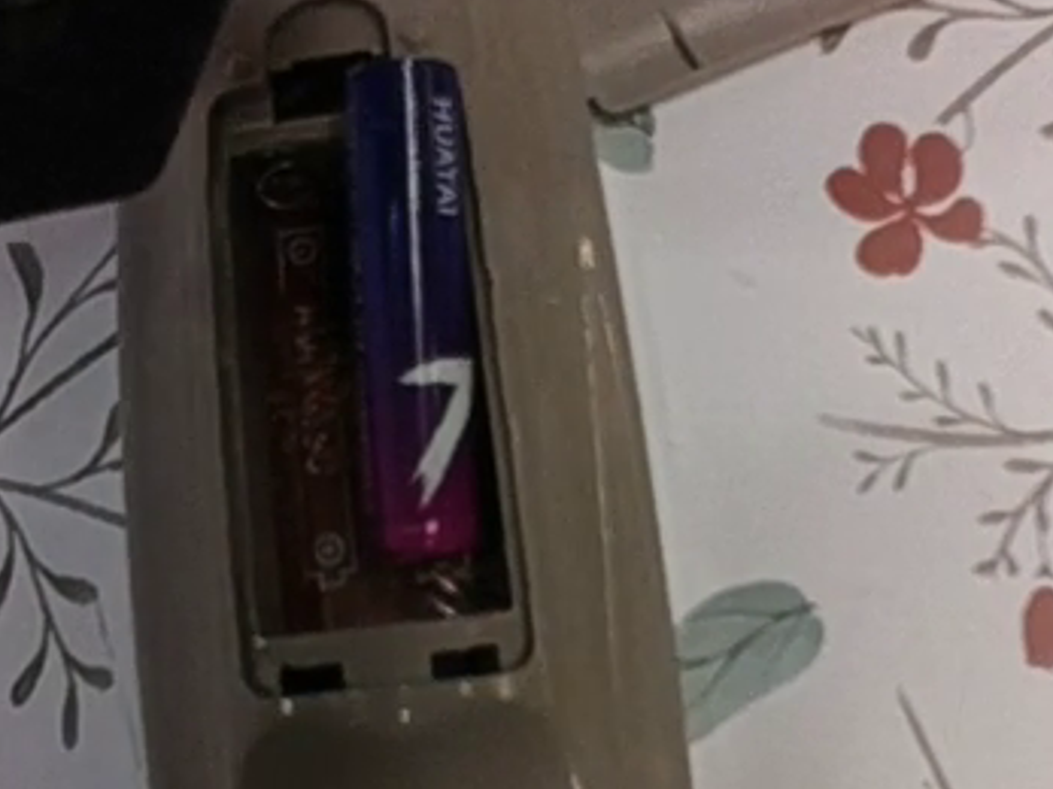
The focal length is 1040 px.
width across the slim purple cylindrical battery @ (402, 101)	1.0 centimetres
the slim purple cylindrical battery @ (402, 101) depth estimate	8.7 centimetres
